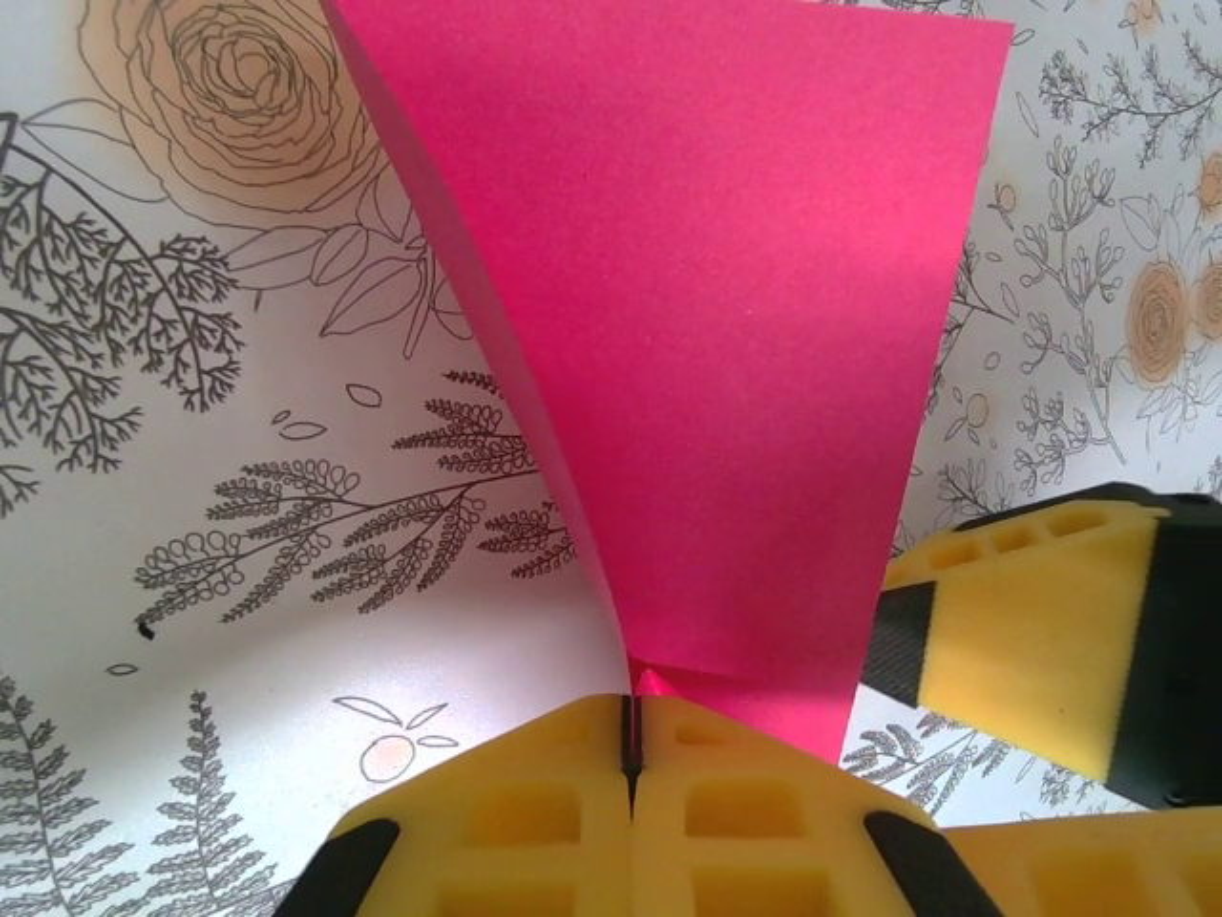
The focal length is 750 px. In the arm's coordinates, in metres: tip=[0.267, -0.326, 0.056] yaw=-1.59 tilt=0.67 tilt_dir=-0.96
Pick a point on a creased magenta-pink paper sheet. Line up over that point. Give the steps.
Creased magenta-pink paper sheet: pixel (694, 209)
Spot straight below the gripper: (502, 646)
Error right in the image ≈ 0.008 m
Error up in the image ≈ 0.065 m
Image right, in the arm's axes = (cos(yaw), sin(yaw)) = (cos(-1.59), sin(-1.59)) = (-0.019, -1.000)
Image up, in the arm's axes = (-sin(yaw), cos(yaw)) = (1.000, -0.019)
Move = error right · image right + error up · image up = 0.008 · (-0.019, -1.000) + 0.065 · (1.000, -0.019) = (0.065, -0.009) m
Goal = tip + move = (0.267, -0.326) + (0.065, -0.009) = (0.332, -0.335) m
Distance to move = √(0.065² + (-0.009)²) = 0.066 m
Lined up before the move (within 0.02 m)? 0.066 ≥ 0.02, so no
